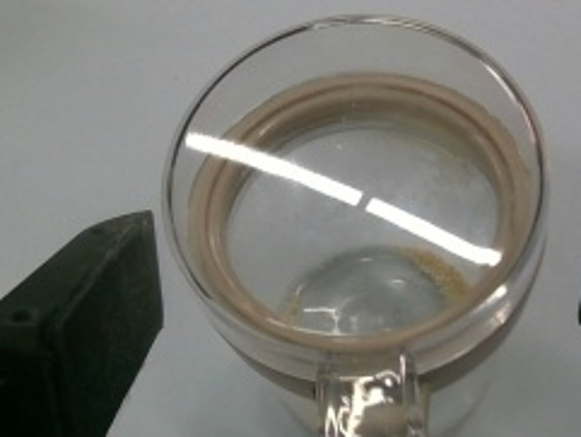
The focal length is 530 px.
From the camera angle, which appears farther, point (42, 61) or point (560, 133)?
point (42, 61)

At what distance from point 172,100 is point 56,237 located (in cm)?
9.0

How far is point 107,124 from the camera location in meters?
0.28

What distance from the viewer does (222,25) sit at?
30.5 centimetres

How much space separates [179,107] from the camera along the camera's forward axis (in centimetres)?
27.6

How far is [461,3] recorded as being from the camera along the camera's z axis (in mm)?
276

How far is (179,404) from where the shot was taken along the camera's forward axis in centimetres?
19.5

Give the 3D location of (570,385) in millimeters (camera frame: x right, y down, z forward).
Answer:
(93, 55, 168)

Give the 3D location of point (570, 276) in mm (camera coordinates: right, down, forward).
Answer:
(103, 21, 186)

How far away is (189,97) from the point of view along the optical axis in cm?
27.9

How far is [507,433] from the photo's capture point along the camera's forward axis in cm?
16.5

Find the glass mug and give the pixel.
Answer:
[358,249]

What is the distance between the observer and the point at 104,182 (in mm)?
259

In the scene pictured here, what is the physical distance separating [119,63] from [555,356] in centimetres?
26.6

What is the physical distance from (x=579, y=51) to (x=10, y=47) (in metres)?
0.33

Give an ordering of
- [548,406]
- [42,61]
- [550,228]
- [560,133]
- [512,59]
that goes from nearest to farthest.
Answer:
[548,406] → [550,228] → [560,133] → [512,59] → [42,61]

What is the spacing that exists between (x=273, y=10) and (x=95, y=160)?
131 mm

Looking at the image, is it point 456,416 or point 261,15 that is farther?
point 261,15
